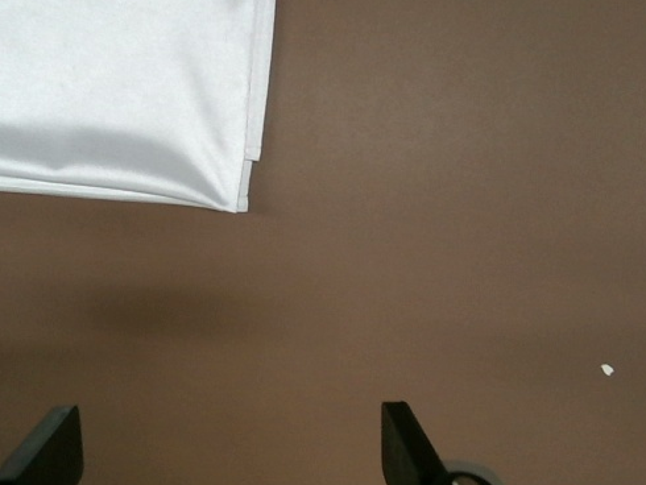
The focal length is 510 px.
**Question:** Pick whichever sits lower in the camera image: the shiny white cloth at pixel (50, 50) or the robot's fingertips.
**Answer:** the robot's fingertips

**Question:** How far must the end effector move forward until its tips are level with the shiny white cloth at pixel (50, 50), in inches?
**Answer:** about 8.6 inches

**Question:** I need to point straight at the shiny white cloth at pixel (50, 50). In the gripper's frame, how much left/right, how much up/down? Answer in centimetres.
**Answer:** left 14.0 centimetres and up 16.0 centimetres

